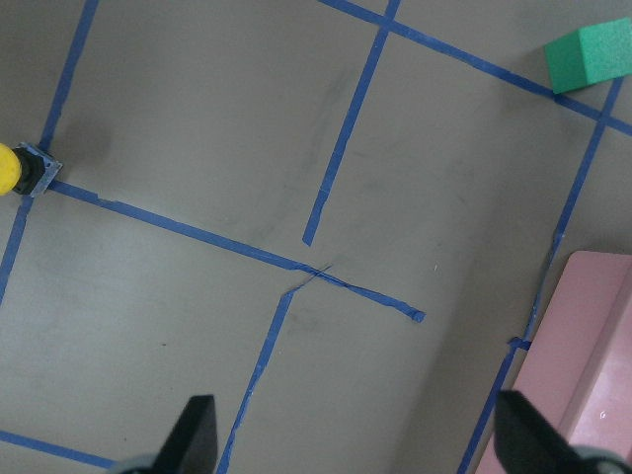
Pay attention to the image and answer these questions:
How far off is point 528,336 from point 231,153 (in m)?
0.344

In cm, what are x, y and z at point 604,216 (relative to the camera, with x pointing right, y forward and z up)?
(28.9, 45.8, 2.2)

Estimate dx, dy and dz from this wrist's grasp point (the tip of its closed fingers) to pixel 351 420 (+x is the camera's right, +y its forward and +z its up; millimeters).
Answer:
(21, 292, -122)

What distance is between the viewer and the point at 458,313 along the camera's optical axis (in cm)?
45.3

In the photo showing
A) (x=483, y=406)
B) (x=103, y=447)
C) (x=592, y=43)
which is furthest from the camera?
(x=483, y=406)

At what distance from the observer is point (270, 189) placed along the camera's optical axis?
41.9 cm

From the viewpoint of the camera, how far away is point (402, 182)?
0.432m

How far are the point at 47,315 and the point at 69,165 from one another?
0.445 ft

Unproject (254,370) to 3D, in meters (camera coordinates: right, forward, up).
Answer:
(-0.060, 0.436, -0.126)

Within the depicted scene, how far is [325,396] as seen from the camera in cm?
44.7

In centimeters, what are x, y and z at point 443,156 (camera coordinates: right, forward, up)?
(12.0, 43.3, 7.8)

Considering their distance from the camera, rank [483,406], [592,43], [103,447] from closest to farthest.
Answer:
[592,43] < [103,447] < [483,406]

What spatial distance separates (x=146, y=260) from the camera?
41.4 cm

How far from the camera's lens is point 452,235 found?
1.453 feet

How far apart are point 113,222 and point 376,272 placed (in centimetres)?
24.5

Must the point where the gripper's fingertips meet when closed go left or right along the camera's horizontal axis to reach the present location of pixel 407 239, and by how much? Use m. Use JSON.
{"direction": "right", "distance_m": 0.074}

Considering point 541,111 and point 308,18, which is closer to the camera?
point 308,18

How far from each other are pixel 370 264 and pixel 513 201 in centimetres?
15.2

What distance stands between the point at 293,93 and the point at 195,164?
10.9cm

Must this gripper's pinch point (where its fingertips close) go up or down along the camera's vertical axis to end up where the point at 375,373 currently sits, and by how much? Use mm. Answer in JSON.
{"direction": "down", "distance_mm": 75}

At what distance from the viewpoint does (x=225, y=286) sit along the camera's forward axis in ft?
1.391

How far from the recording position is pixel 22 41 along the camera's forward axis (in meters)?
0.382

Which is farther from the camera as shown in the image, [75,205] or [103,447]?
[103,447]

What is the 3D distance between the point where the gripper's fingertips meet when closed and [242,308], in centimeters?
28.0

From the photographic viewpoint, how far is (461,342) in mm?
456

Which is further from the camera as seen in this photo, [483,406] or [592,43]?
[483,406]

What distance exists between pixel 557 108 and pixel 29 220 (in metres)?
0.497
